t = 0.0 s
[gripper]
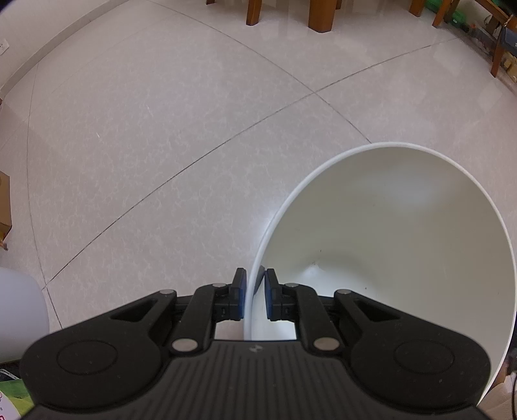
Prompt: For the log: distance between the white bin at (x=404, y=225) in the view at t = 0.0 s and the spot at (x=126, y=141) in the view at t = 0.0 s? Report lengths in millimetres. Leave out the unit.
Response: 536

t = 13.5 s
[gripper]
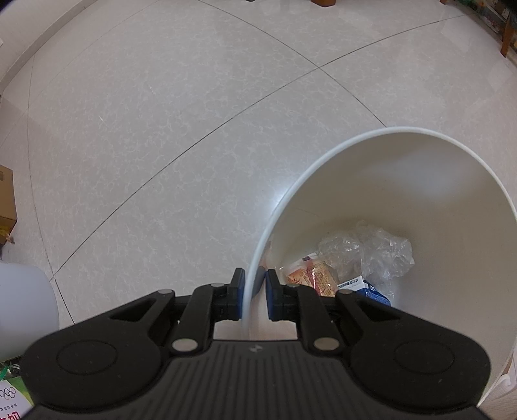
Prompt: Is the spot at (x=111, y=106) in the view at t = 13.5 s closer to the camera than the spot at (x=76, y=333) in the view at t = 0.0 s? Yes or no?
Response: No.

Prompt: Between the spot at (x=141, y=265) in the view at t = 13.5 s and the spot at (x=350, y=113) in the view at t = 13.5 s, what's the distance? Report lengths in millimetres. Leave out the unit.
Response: 475

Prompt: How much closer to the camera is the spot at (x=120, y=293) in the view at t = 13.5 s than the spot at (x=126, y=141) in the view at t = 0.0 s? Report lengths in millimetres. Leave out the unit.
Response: 91

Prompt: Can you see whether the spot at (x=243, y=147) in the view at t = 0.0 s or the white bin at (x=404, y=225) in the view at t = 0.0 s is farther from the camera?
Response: spot at (x=243, y=147) in the view at t = 0.0 s

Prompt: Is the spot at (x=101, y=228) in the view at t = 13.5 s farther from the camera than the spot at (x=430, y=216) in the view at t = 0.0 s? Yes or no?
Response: Yes.

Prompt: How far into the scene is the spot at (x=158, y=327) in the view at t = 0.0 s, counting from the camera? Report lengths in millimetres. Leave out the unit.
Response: 70

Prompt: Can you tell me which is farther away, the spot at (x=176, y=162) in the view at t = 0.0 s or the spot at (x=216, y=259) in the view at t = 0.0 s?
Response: spot at (x=176, y=162) in the view at t = 0.0 s

